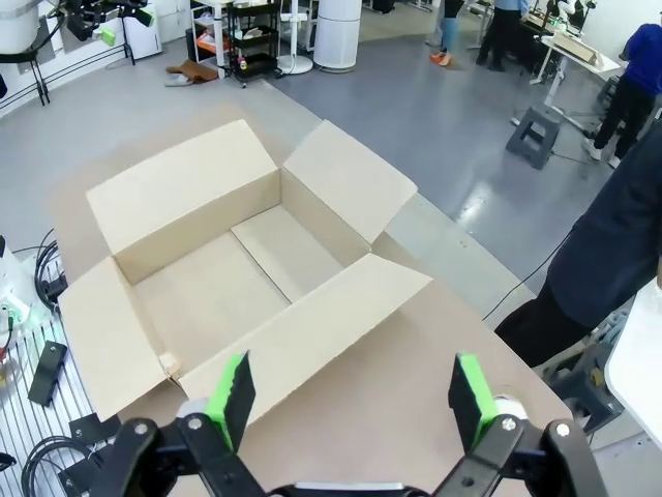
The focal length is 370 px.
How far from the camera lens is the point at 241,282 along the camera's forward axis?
64.3 cm

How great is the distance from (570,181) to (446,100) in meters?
1.25

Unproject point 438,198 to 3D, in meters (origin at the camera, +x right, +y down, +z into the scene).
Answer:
(0.638, -0.357, 2.125)

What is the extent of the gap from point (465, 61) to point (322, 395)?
4.19 m

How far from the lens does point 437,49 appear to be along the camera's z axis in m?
3.65

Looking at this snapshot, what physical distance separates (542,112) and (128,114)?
315.8 cm

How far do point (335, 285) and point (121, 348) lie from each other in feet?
1.05

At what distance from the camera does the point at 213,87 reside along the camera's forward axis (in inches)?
107.31

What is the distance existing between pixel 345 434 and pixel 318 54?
10.480 feet

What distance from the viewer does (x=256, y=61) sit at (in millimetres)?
2777

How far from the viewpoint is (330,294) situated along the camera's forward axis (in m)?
0.52

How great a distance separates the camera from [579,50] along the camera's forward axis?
2.02 meters

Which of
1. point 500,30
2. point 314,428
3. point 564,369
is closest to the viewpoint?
point 314,428

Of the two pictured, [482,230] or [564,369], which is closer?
[564,369]

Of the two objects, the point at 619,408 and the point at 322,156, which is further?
the point at 619,408

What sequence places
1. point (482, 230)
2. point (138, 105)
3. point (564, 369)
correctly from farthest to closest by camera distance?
point (138, 105) > point (482, 230) > point (564, 369)

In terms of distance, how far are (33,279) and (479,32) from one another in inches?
230.16

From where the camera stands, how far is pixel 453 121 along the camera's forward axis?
2.69 m

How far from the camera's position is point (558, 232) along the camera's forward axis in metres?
2.07

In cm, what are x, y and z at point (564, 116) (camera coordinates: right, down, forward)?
(236.0, -143.3, 302.7)

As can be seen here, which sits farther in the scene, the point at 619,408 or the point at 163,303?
the point at 619,408

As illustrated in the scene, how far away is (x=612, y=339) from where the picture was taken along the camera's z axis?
1248 millimetres

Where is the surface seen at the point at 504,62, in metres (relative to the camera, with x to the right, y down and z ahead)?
(2.161, -2.439, 3.812)
